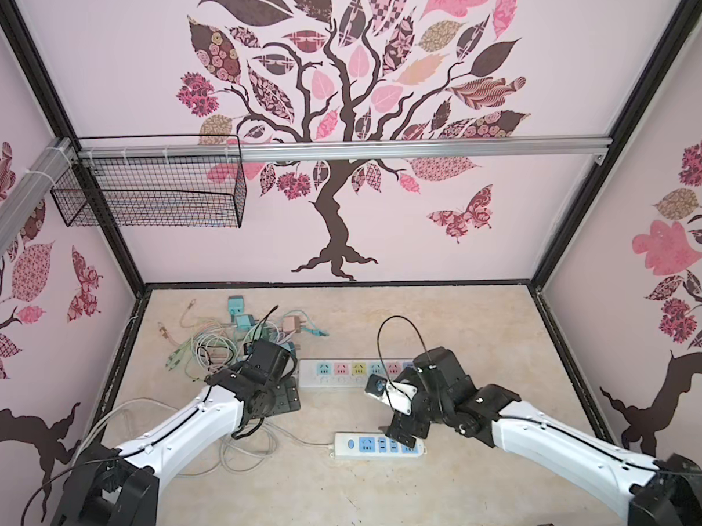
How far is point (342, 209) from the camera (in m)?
1.11
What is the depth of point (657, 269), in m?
0.85
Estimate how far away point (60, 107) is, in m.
0.86
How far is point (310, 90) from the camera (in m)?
0.87
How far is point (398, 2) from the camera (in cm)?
75.1
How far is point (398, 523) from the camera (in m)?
0.82
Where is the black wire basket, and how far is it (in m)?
(191, 181), 0.968 m
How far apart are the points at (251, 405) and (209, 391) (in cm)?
7.4
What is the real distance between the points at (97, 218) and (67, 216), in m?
0.18
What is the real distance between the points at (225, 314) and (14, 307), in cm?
49.4
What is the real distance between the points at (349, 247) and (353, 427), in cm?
51.8
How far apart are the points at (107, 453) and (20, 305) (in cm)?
50.8
